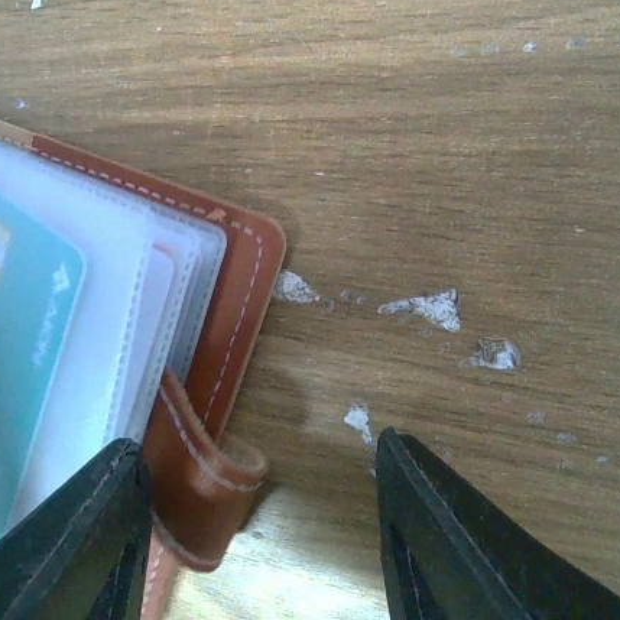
(1) how far forward must the claw go to be level with the teal credit card @ column 0, row 279
Solution: roughly 23 millimeters
(2) What's the straight-line gap from fingertip to the card holder @ column 208, row 476?
Solution: roughly 9 millimeters
(3) Where does the teal credit card @ column 0, row 279 lie vertically with respect to the gripper's line of approach, according to the wrist camera?
Solution: up: 24 millimeters
